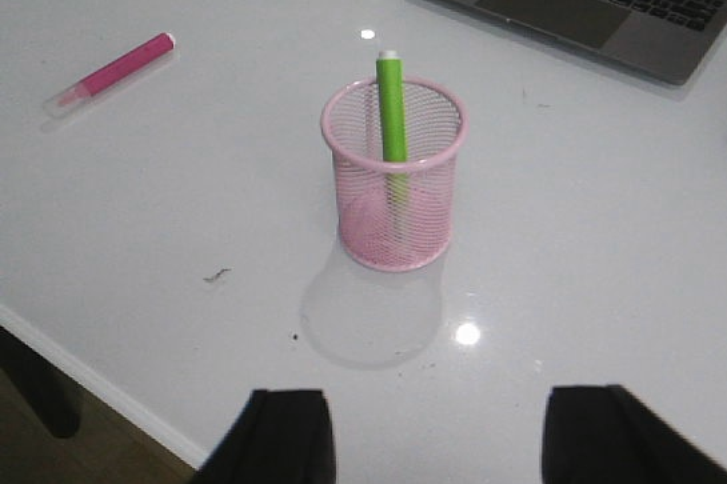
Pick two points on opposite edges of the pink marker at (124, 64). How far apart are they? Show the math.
Actual size ≈ 12.4 cm
Edge pixels: (49, 112), (171, 36)
Size in the image = sqrt((171 - 49)^2 + (112 - 36)^2) = 144 px
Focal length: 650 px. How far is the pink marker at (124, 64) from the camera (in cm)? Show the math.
Distance from the camera = focal length * actual size / size in the image = 650 * 12.4 / 144 = 56.0 cm
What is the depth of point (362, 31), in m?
0.642
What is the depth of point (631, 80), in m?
0.600
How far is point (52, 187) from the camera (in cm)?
49.3
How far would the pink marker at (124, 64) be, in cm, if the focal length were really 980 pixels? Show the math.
Distance from the camera = focal length * actual size / size in the image = 980 * 12.4 / 144 = 84.4 cm
